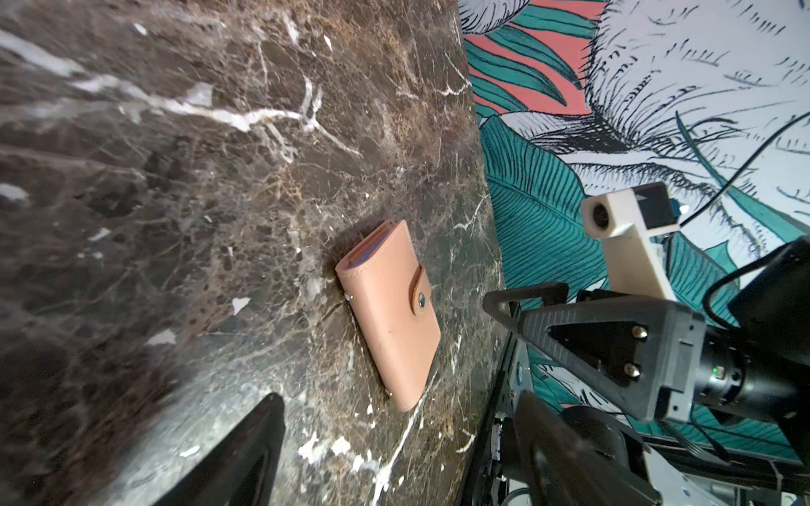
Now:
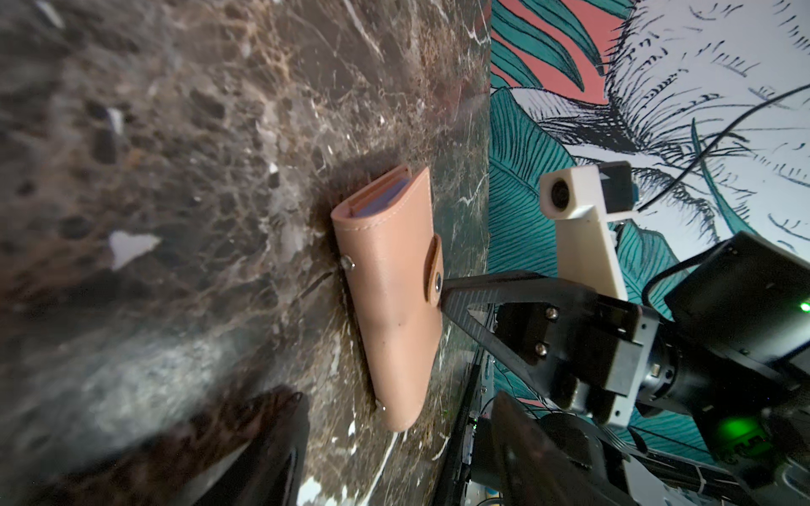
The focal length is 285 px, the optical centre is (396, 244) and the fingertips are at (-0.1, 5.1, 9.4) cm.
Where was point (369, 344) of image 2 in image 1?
[372, 348]
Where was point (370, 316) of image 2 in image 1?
[368, 328]
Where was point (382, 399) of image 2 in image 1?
[389, 388]
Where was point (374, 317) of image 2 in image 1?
[371, 329]
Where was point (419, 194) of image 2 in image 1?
[398, 239]
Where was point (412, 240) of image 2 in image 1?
[396, 273]
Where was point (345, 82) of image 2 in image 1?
[336, 183]
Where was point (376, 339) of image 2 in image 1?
[375, 344]
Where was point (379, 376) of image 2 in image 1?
[383, 371]
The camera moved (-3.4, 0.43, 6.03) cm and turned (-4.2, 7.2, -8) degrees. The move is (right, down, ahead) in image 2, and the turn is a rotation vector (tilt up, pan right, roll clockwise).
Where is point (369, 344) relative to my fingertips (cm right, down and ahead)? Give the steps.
Same point in image 1: (372, 348)
Lens distortion: small
Without the rotation = (372, 348) rotated by (4.2, -7.2, 8) degrees = (324, 320)
Parallax in x = 324 - 369 = -45 px
Pixels from centre = 324 - 396 = -72 px
Depth = (focal length * move right - pixels from centre * move ahead) / parallax = (285 * (-3.4) - (-72) * 6.03) / (-45) = (-969 - (-434.16)) / (-45) = -534.84 / (-45) = 11.9 cm
Right of the camera: about -1.1 cm
Down from the camera: about 3.9 cm
From the fingertips = (right, down, depth) - fingertips = (-1.1, 3.9, 11.9) - (-0.1, 5.1, 9.4) = (-1.0, -1.2, 2.5) cm
Is that point where the fingertips would close? no
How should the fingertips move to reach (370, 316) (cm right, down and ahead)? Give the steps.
Same point in image 1: (368, 328)
Lens distortion: small
Without the rotation = (368, 328) rotated by (4.2, -7.2, 8) degrees = (322, 300)
Parallax in x = 322 - 370 = -48 px
Pixels from centre = 322 - 396 = -74 px
Depth = (focal length * move right - pixels from centre * move ahead) / parallax = (285 * (-3.4) - (-74) * 6.03) / (-48) = (-969 - (-446.22)) / (-48) = -522.78 / (-48) = 10.9 cm
Right of the camera: about -1.0 cm
Down from the camera: about 2.6 cm
From the fingertips = (right, down, depth) - fingertips = (-1.0, 2.6, 10.9) - (-0.1, 5.1, 9.4) = (-0.9, -2.5, 1.5) cm
Is that point where the fingertips would close? no
